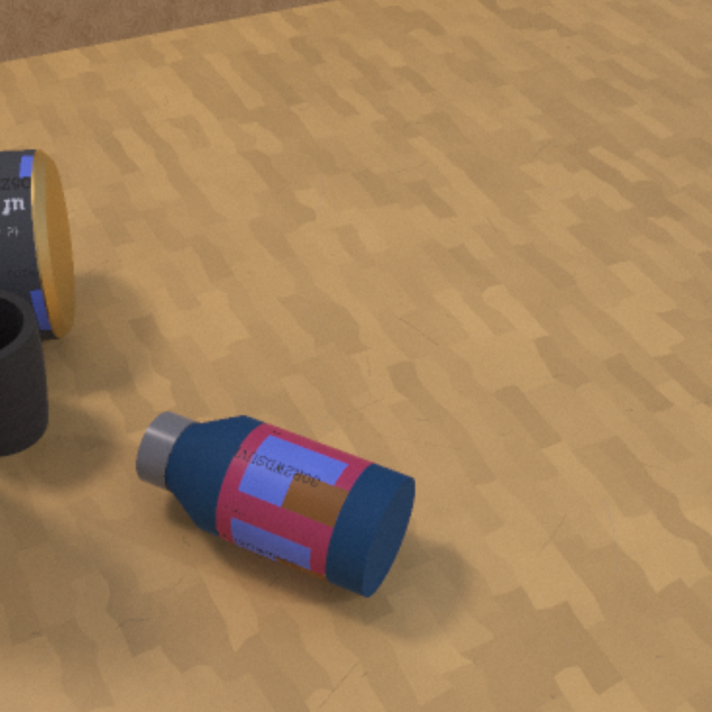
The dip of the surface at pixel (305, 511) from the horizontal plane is 43°.
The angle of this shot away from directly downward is 48°.
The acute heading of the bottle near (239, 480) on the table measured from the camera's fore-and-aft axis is 66°.
